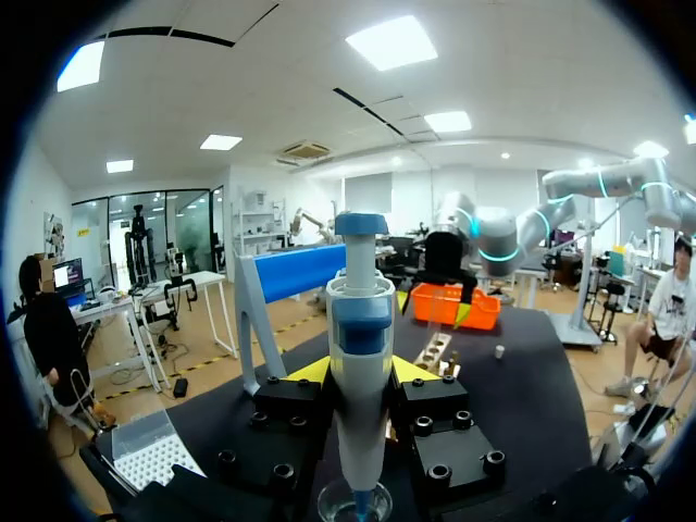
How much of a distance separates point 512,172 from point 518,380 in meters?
5.372

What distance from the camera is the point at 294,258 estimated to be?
35.8 cm

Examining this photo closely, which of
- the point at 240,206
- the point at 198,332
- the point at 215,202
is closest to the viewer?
the point at 198,332

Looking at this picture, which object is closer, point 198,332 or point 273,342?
point 273,342

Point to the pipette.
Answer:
(361, 314)

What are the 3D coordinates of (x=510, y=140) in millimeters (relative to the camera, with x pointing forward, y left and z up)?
(2712, -2468, 2134)

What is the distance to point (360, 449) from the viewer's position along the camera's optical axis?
0.313 ft

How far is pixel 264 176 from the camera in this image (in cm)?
471.7

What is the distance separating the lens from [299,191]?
556.5 cm

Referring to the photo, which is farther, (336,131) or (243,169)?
(243,169)

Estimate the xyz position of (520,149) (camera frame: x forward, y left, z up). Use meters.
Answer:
(2.888, -2.823, 2.141)

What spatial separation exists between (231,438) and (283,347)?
185.6 cm

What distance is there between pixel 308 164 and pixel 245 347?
5468 mm

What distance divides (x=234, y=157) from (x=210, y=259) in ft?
8.978

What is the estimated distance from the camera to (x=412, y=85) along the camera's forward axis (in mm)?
1832

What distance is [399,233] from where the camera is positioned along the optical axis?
19.258ft

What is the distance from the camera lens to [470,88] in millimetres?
1688

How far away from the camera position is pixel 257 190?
4588 mm
